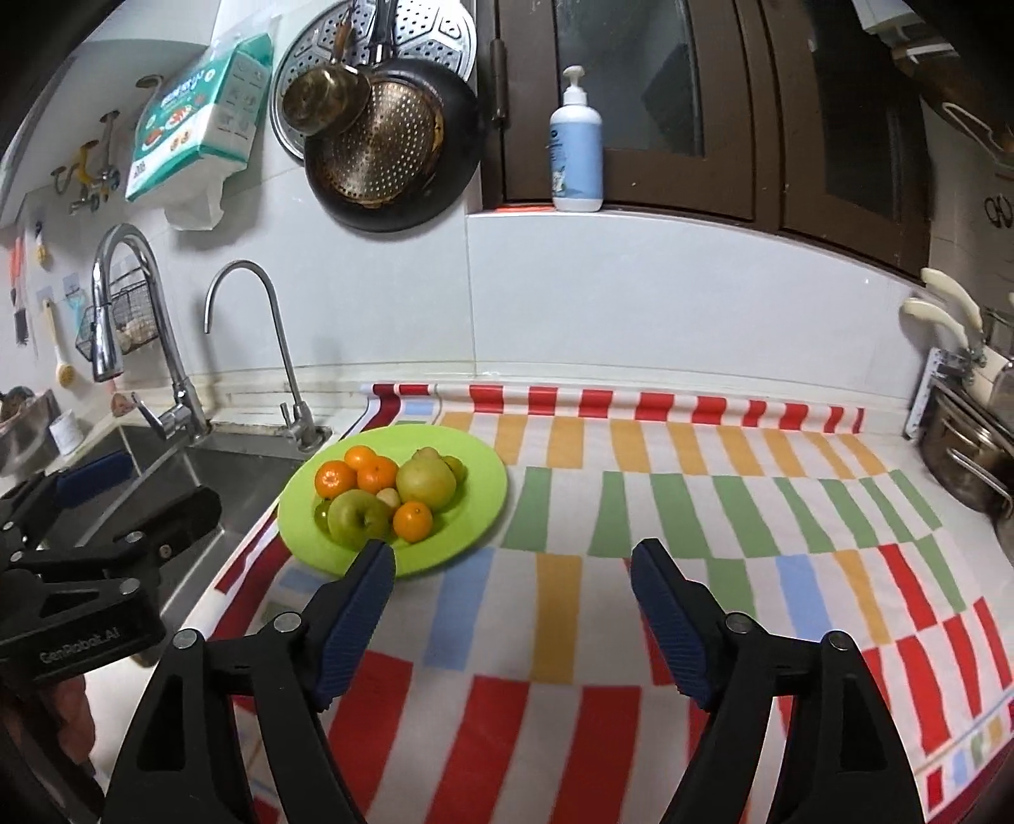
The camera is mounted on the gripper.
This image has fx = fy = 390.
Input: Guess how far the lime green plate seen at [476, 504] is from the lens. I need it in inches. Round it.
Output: ~13 inches
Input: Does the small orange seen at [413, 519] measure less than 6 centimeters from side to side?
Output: Yes
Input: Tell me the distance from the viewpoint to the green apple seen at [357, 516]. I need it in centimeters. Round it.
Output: ~28 centimeters
